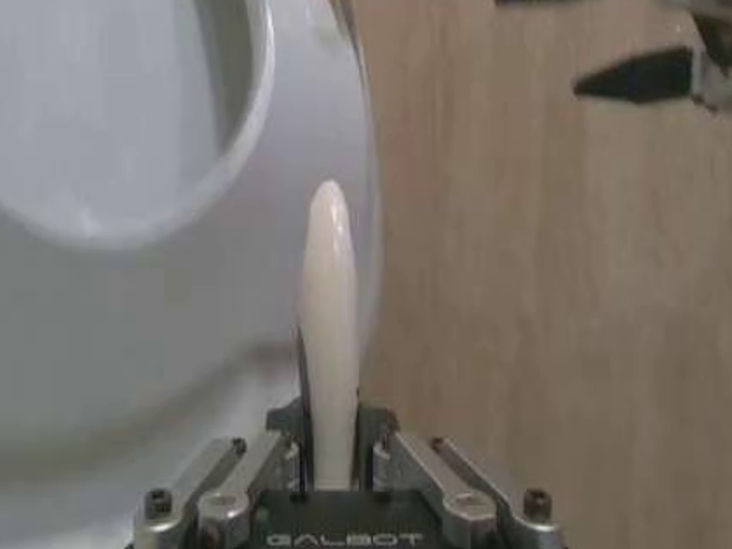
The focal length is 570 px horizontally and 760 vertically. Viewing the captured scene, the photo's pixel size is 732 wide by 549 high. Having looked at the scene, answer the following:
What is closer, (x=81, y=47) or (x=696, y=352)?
(x=81, y=47)

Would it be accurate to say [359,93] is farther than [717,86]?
Yes

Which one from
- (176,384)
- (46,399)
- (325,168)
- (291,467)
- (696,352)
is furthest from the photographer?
(696,352)

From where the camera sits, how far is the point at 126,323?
0.813 ft

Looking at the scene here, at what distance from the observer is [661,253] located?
0.537 meters

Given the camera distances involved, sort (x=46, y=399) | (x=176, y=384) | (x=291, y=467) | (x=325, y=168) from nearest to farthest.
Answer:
(x=291, y=467) < (x=46, y=399) < (x=176, y=384) < (x=325, y=168)

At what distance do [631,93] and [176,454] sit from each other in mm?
303

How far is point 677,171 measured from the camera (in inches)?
20.97

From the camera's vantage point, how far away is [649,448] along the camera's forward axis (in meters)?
0.536

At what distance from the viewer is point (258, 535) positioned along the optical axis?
0.117 metres

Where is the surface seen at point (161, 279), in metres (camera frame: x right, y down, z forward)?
(-0.097, 0.002, 0.257)

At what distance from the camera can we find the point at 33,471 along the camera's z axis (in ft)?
0.801

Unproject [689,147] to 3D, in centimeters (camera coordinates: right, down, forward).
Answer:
(28.5, -8.6, 52.7)

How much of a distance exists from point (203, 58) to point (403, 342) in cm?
39.4

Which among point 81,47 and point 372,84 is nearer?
point 81,47

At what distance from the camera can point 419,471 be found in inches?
5.57

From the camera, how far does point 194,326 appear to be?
0.907 feet

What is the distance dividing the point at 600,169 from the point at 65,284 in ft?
1.639

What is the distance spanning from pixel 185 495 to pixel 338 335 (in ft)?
0.216

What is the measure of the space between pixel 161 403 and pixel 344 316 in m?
0.142

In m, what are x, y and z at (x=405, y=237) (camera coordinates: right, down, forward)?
(0.044, -0.034, 0.689)

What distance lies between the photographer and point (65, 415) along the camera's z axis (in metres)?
0.238

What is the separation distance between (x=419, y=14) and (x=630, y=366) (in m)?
0.384
